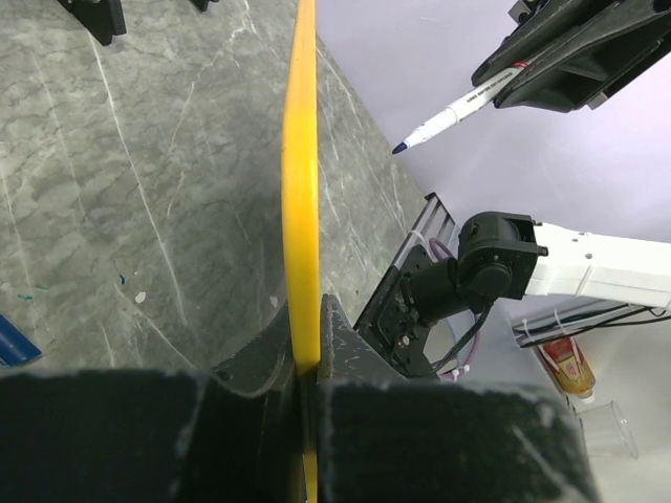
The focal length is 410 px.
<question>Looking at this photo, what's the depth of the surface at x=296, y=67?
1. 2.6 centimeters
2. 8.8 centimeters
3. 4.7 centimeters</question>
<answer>2</answer>
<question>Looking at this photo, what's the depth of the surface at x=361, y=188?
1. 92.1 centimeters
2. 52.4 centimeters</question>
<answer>2</answer>
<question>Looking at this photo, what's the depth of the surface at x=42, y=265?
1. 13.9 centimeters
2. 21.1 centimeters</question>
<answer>2</answer>
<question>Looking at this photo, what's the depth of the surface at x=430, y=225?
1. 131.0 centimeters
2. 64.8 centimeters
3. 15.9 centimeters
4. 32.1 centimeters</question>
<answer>2</answer>
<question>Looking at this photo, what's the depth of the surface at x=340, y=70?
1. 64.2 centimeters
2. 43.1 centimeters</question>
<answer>1</answer>
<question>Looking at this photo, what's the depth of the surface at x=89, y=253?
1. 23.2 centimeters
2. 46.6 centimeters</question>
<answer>1</answer>
